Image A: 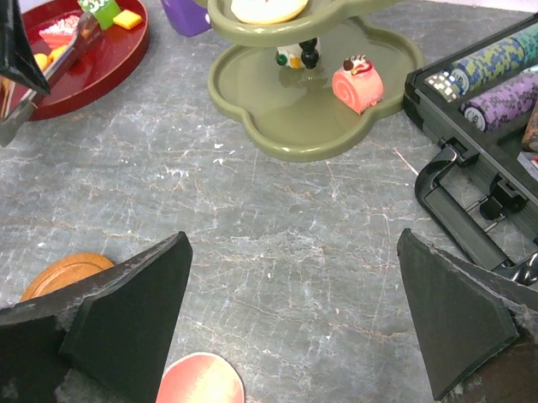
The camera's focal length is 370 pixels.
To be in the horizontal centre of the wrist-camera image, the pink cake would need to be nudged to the left.
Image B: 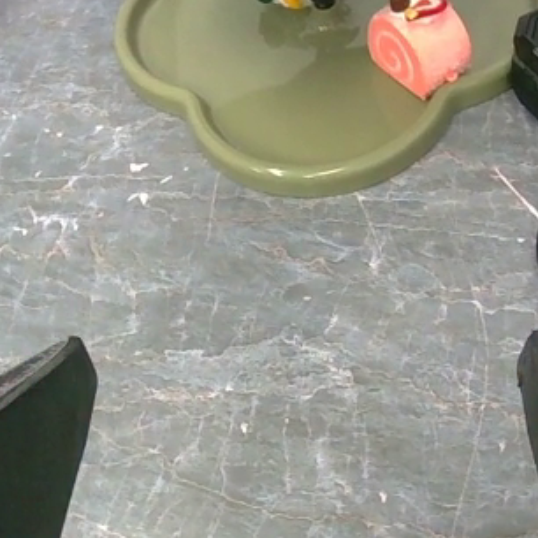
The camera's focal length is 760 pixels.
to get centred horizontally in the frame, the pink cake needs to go left.
